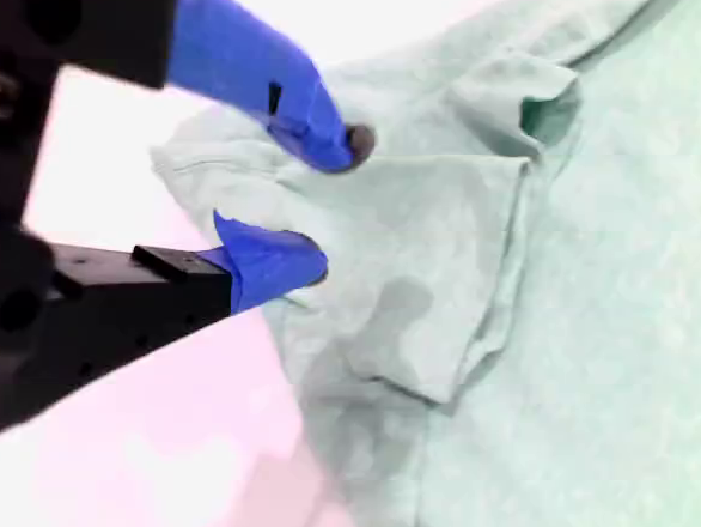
Query: What is the distance between the surface at <306, 193> and the shirt at <440, 259>, measured point to point? Measure in centimetres. Digits only.
Result: 6.5
Query: What is the distance between the surface at <432, 401> and the surface at <453, 19>, measured point to point? Measure in centimetres. Digits only.
Result: 13.9
Query: What is the distance between the surface at <456, 368> and the surface at <451, 258>, measured point to point? Measure in centimetres. Digits only.
Result: 3.3
Query: What is the distance between the surface at <294, 496> and the surface at <419, 222>, measured point to point? Measure in centimetres. Digits only.
Result: 10.6
Query: Quick one: depth of the shirt at <440, 259>? Measure in centimetres. Digits only.
Result: 14.8
